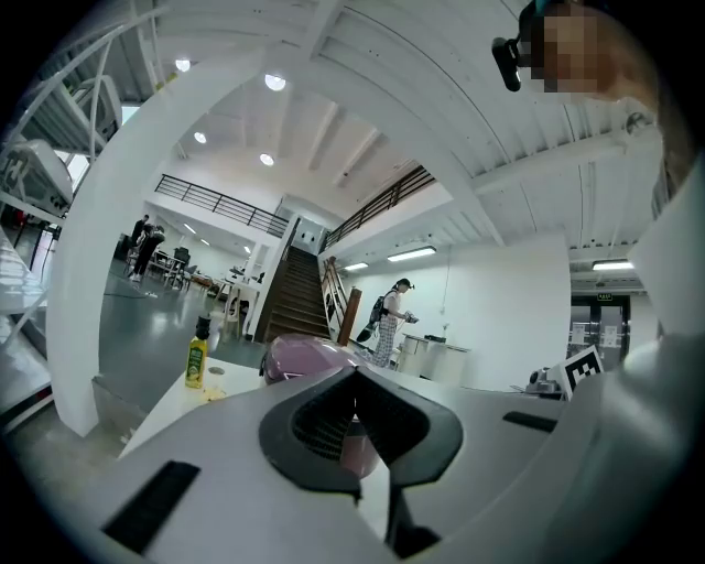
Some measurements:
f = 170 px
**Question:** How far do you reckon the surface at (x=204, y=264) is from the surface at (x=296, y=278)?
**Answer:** Roughly 4.85 m

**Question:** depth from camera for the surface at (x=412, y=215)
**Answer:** Roughly 2.19 m

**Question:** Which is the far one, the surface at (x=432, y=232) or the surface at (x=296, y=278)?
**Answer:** The surface at (x=296, y=278)

